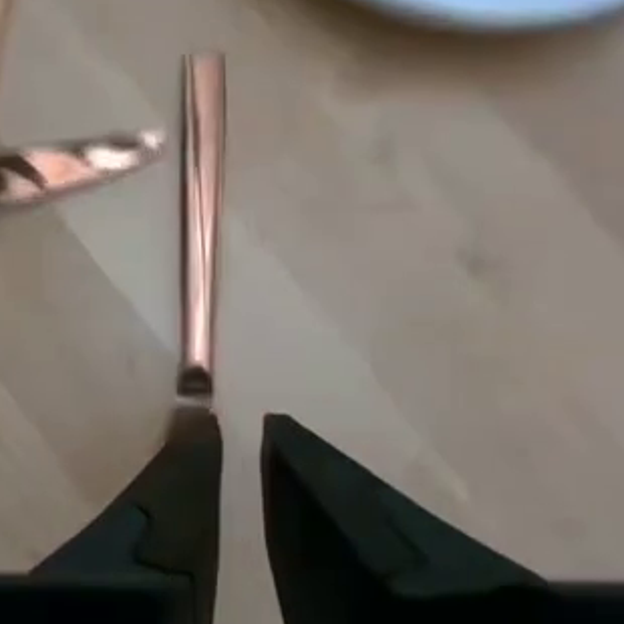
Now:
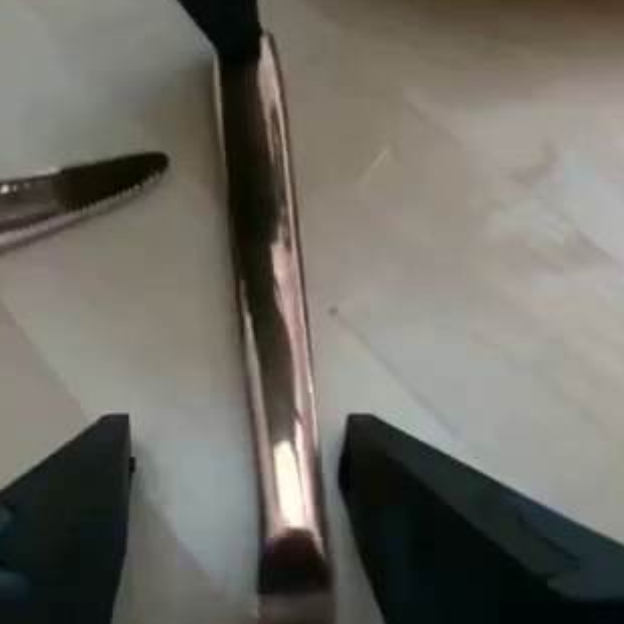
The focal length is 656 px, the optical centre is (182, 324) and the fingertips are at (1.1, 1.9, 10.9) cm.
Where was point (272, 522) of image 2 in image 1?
[188, 351]
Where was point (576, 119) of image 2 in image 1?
[414, 123]
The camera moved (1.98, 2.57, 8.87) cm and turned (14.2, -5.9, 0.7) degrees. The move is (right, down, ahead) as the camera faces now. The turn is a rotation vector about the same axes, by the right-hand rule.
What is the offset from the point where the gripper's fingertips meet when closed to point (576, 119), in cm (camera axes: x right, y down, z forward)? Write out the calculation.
Match in image 1: (414, 123)
Lens distortion: small
With the camera's turn undone = (414, 123) rotated by (-14.2, 5.9, -0.7) degrees = (479, 284)
Parallax in y = 284 - 119 = 165 px
Pixels from centre = 284 - 324 = -40 px
Depth = (focal length · move down - pixels from centre · move ahead) / parallax = (656 · 2.57 - (-40) · 8.87) / 165 = (1685.92 - (-354.8)) / 165 = 2040.72 / 165 = 12.4 cm
Right of the camera = (x - centre x) · depth / focal length = (576 - 182) · 12.4 / 656 = 7.4 cm
Down from the camera = (y - centre y) · depth / focal length = (119 - 324) · 12.4 / 656 = -3.9 cm
From the fingertips = (right, down, depth) - fingertips = (7.4, -3.9, 12.4) - (1.1, 1.9, 10.9) = (6.3, -5.8, 1.5) cm
Between the fingers? no
